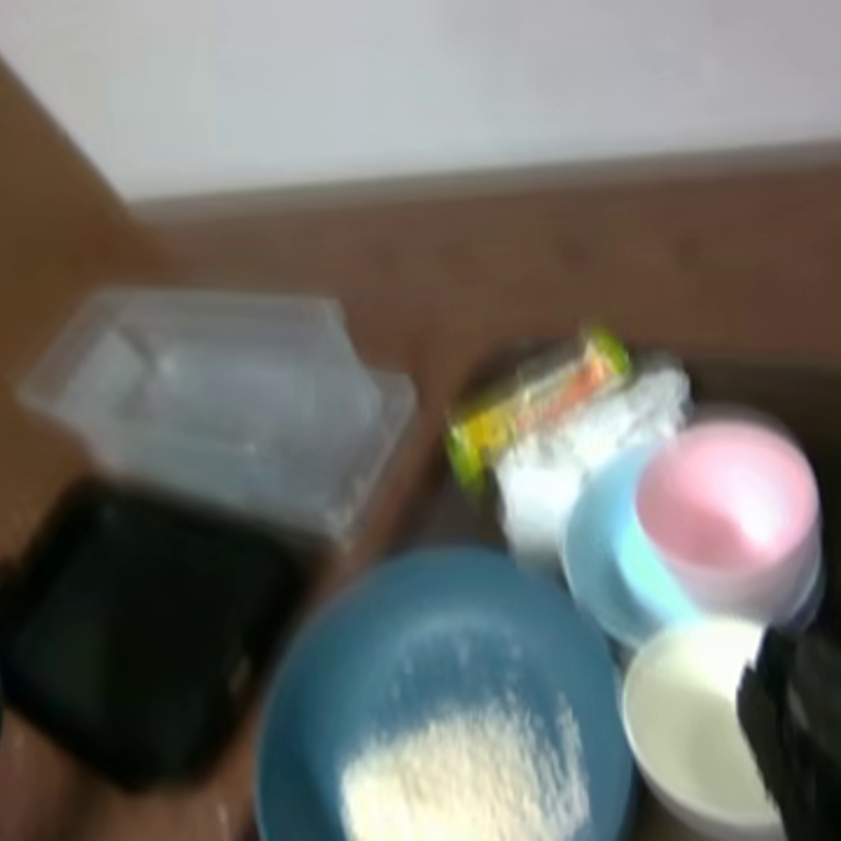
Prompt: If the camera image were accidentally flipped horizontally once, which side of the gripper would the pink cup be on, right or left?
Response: Left

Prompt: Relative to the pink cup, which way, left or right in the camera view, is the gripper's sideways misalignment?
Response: Left

